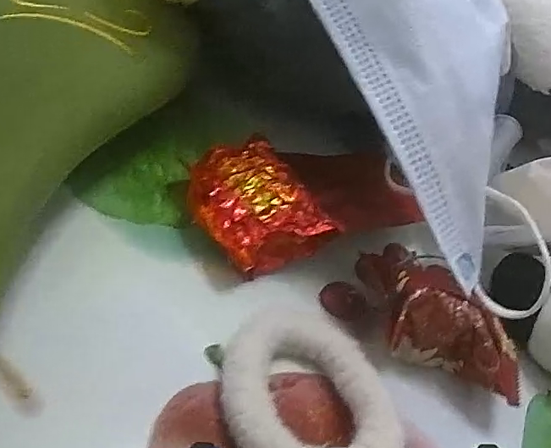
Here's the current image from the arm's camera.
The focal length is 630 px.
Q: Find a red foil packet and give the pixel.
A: column 256, row 202
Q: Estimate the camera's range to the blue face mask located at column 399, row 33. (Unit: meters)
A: Somewhere near 0.195 metres.
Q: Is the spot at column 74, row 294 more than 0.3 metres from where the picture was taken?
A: no
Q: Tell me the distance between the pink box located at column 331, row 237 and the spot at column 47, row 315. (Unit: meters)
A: I can't spot any pink box.
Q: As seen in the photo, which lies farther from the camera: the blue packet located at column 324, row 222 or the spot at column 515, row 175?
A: There isn't a blue packet in this view.
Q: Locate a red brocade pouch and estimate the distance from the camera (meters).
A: column 446, row 321, 0.201 metres
